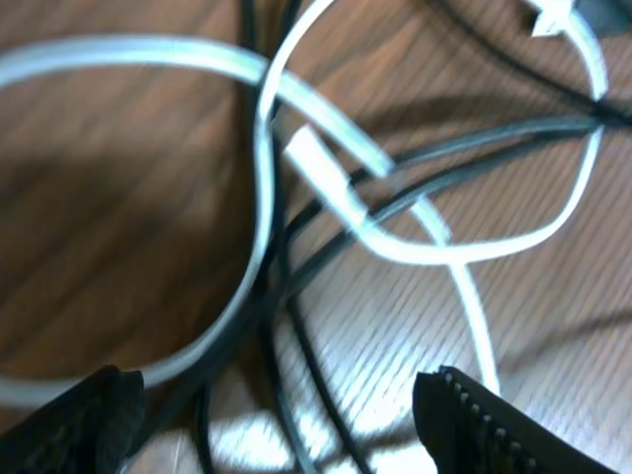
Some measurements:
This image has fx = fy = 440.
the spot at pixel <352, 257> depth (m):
0.137
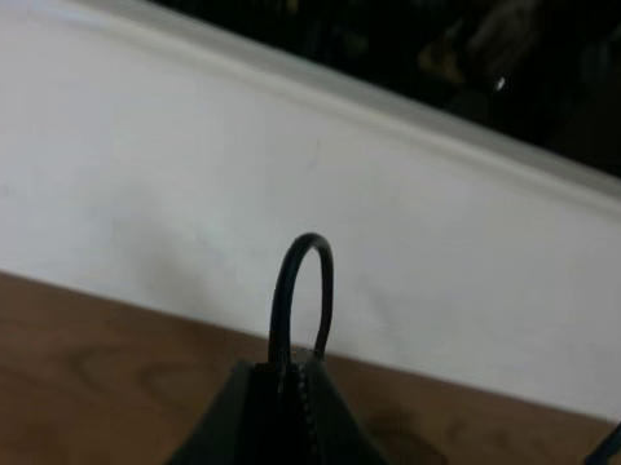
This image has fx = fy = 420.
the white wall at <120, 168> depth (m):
0.433
